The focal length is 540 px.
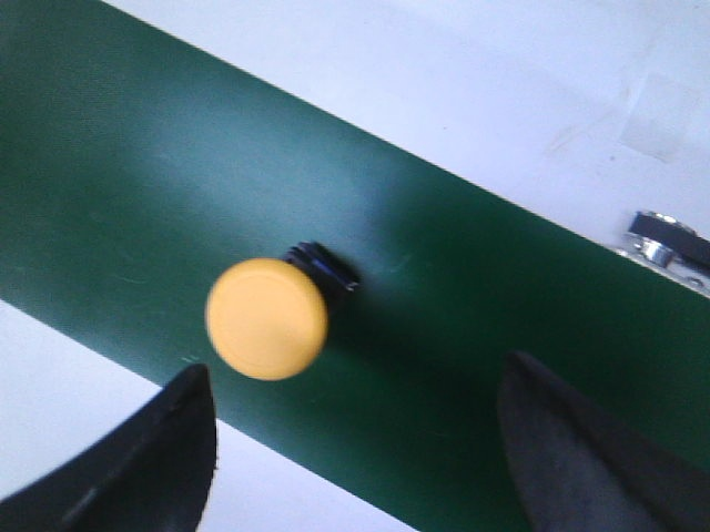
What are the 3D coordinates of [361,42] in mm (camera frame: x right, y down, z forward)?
(5, -116, 302)

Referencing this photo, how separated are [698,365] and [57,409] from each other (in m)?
0.343

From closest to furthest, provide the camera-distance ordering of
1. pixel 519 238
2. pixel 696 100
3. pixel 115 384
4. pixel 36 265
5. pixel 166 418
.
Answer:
pixel 166 418
pixel 519 238
pixel 36 265
pixel 696 100
pixel 115 384

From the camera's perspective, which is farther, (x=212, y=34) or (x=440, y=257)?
(x=212, y=34)

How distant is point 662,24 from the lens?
11.17 inches

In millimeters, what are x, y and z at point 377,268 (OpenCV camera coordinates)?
(12, 7, 239)

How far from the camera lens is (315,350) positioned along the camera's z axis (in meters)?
0.163

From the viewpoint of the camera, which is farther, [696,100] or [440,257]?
[696,100]

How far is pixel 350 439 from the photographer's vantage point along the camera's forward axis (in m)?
0.245

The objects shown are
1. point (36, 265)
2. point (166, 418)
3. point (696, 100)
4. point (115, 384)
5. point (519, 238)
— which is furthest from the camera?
point (115, 384)

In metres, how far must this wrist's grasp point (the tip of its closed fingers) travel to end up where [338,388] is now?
0.131

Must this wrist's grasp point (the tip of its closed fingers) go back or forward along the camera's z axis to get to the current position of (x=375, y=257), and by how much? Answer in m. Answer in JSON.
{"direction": "forward", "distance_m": 0.122}

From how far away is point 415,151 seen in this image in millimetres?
301

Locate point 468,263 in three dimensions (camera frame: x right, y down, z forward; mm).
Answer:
(50, 4, 234)

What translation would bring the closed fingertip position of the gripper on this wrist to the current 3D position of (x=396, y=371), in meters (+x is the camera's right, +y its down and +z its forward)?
(0.017, 0.020, 0.124)

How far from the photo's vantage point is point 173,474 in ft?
0.295

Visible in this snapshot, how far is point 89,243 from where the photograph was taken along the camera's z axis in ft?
0.831

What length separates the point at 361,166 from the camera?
0.775 ft

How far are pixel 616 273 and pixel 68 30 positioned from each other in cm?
26.1

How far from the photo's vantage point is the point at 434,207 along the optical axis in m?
0.234

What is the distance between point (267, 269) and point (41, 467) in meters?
0.273

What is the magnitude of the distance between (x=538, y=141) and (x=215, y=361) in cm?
20.0

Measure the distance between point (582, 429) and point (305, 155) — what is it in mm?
180

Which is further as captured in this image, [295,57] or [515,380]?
[295,57]

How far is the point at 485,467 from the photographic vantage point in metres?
0.238

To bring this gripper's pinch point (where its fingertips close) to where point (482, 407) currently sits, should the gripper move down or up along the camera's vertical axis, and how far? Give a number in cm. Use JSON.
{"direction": "down", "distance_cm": 3.5}

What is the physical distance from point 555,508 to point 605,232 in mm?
231
